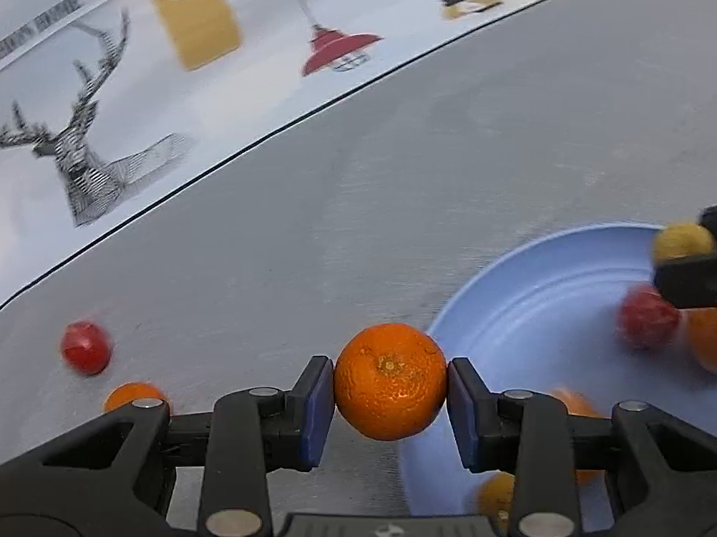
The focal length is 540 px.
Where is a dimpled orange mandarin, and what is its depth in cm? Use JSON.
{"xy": [390, 382], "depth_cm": 13.4}
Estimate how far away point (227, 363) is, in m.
0.272
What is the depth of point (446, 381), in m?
0.141
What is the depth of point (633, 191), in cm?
29.0
